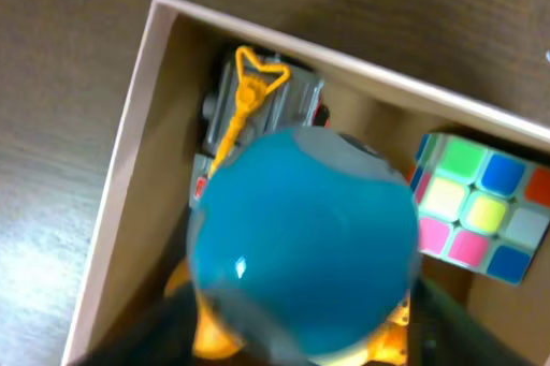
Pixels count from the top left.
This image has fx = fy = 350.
Question: If I poke the cube at (488, 194) on its right side, will it slide toward the centre of the photo?
Answer: yes

Question: If the image centre were the origin and the x-axis pointed right, would the cube at (488, 194)'s x value be negative or positive?
Answer: positive

